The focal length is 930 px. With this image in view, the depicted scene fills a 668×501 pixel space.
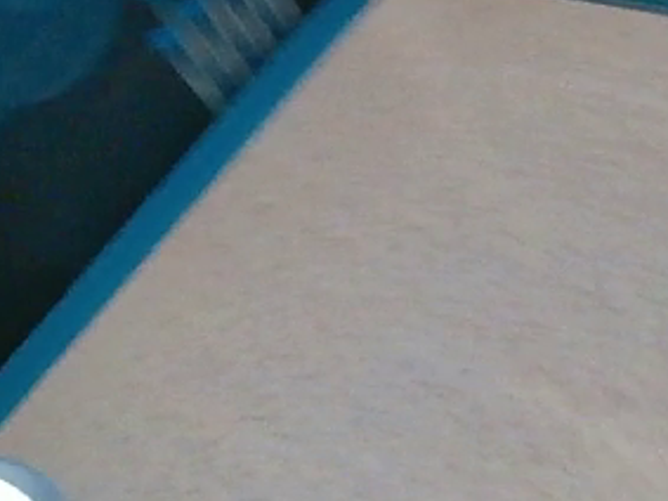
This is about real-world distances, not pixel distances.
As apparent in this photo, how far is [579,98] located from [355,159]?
0.18 metres

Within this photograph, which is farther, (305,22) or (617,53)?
(305,22)

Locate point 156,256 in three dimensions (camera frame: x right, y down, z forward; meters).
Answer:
(-0.151, 0.006, 0.795)

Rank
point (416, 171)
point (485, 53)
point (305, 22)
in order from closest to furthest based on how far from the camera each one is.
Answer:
point (416, 171) → point (485, 53) → point (305, 22)

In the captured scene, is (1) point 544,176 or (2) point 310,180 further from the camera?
(2) point 310,180

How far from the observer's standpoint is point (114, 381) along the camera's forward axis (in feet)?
2.38

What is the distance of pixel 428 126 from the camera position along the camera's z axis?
2.379 feet

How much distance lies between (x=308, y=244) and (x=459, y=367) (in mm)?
186

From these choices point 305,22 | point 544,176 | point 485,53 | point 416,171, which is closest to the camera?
point 544,176

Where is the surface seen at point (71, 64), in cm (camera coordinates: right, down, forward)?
(-21.7, -15.2, 78.2)

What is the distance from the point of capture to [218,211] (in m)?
0.79

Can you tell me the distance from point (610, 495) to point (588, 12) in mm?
391

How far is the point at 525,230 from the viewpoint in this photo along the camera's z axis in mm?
615

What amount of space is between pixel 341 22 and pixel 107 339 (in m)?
0.37

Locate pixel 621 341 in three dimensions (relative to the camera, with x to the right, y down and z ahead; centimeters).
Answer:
(16.5, 5.3, 52.8)

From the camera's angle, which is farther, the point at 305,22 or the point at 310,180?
the point at 305,22

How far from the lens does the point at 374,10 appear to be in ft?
2.81

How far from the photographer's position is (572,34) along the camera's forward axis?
0.71 metres

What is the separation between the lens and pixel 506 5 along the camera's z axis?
0.77 metres

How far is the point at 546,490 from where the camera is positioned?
0.49 meters

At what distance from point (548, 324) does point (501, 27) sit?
0.29m

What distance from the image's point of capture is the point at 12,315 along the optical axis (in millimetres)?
815

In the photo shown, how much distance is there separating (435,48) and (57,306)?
1.310 ft
